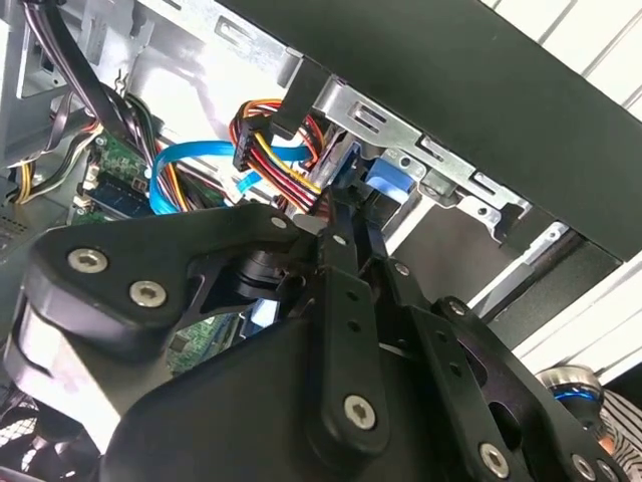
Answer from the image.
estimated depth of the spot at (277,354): 8 cm
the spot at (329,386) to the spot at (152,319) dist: 3 cm
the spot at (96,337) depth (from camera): 7 cm
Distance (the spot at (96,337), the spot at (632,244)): 16 cm
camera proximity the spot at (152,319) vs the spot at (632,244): The spot at (152,319)
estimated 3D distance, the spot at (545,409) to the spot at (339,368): 6 cm
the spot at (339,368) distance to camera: 7 cm
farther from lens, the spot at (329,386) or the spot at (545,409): The spot at (545,409)
